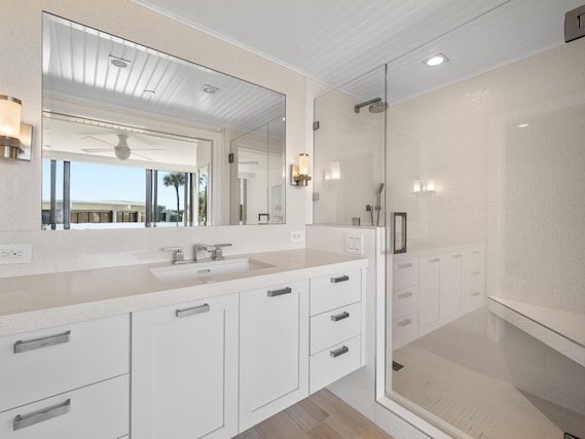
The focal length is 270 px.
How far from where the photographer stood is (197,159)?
1774 mm

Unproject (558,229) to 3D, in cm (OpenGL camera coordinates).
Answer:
(116, -4, -116)

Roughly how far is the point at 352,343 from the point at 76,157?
73.1 inches

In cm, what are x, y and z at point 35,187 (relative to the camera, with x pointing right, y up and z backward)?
(-121, 15, -130)

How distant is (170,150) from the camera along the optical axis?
66.5 inches

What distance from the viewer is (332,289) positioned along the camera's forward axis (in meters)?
1.57

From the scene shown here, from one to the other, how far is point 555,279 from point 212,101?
83.1 inches

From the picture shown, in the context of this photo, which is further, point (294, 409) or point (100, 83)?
point (294, 409)

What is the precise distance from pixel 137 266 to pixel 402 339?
1.65 m

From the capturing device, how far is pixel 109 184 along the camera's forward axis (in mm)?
1510

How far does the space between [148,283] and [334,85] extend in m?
2.22

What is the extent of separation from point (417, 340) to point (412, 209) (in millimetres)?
822

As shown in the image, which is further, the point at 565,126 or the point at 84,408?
the point at 565,126

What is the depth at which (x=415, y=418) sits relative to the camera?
1.52 m

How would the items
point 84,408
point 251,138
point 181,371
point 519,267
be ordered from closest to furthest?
point 84,408, point 181,371, point 519,267, point 251,138

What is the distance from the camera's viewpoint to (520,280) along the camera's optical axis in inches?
51.0

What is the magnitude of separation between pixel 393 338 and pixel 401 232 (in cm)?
69

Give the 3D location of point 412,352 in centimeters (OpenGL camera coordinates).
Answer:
(76, -83, -169)

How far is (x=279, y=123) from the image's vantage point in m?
2.16

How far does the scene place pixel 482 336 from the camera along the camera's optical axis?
1.44 m

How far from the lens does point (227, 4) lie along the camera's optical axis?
157 centimetres

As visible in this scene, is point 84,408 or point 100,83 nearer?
point 84,408

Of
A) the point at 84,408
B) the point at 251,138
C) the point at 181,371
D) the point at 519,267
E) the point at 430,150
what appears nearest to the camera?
the point at 84,408
